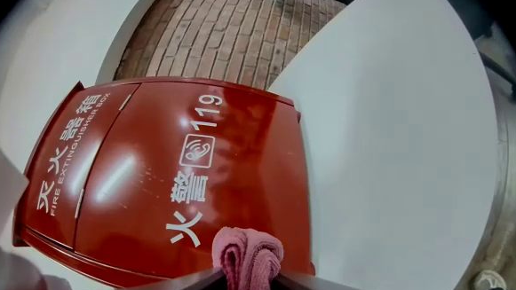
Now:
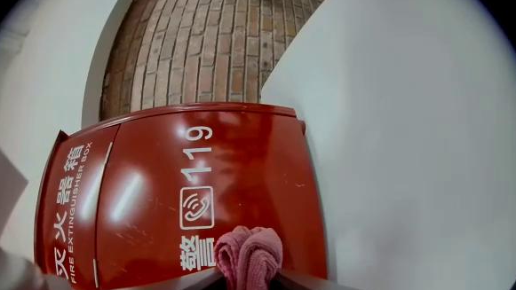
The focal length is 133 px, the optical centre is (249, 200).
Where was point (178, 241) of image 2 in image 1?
[174, 175]
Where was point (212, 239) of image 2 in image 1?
[206, 178]
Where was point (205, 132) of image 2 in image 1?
[216, 100]
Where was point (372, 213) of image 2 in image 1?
[351, 176]
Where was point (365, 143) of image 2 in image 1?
[347, 123]
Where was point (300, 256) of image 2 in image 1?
[285, 210]
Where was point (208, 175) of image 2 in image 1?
[212, 129]
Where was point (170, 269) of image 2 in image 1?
[158, 200]
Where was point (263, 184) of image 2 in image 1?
[258, 144]
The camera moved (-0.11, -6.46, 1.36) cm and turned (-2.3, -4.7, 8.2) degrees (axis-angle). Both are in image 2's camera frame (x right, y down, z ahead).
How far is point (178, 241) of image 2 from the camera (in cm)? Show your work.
In image 1: (174, 175)
Lens distortion: too large to triangulate
Depth by eye ≈ 12.7 cm
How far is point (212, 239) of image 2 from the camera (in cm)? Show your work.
In image 1: (206, 178)
Lens distortion: small
Corrected for the turn = (206, 178) rotated by (2.3, 4.7, -8.2) degrees = (214, 179)
Shift in y = 179 - 239 = -60 px
Pixels from centre = 179 - 200 = -21 px
Depth = (focal length · move down - pixels from centre · move ahead) / shift = (133 · (-6.46) - (-21) · 1.36) / (-60) = (-859.18 - (-28.56)) / (-60) = -830.62 / (-60) = 13.8 cm
